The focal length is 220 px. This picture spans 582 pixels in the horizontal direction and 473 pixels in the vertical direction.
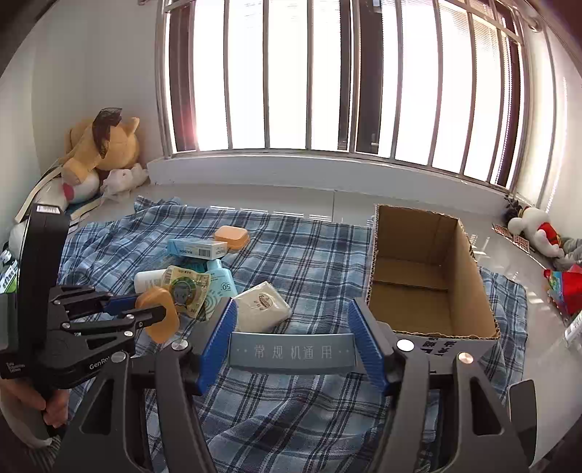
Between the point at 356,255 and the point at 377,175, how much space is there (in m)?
0.29

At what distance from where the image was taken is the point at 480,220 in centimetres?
47.2

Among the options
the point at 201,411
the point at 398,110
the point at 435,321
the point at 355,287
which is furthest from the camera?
the point at 398,110

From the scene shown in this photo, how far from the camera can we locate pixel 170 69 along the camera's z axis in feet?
1.61

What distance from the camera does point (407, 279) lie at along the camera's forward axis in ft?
0.94

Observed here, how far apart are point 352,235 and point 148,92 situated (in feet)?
2.62

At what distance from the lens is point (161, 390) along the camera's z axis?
50 mm

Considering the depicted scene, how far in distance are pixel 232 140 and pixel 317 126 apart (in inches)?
9.97

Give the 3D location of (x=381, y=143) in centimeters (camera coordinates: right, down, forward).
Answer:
(24.8, -27.1, 53.1)

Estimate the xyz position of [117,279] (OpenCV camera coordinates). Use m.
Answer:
(-0.291, 0.062, 0.292)

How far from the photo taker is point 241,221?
436 millimetres

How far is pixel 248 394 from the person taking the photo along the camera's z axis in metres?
0.18

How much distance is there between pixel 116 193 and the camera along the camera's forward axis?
583 millimetres

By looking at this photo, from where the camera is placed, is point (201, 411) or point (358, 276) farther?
point (358, 276)

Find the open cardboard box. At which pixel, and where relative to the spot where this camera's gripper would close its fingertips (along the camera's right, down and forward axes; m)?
(410, 232), offset (0.176, -0.052, 0.166)

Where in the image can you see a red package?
[567,291]

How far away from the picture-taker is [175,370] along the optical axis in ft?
0.20

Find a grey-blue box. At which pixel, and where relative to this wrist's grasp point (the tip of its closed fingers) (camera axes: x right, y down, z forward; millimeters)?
(291, 350), offset (0, 14, -32)

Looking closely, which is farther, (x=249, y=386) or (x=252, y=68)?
(x=252, y=68)

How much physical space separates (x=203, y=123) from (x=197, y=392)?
720 millimetres
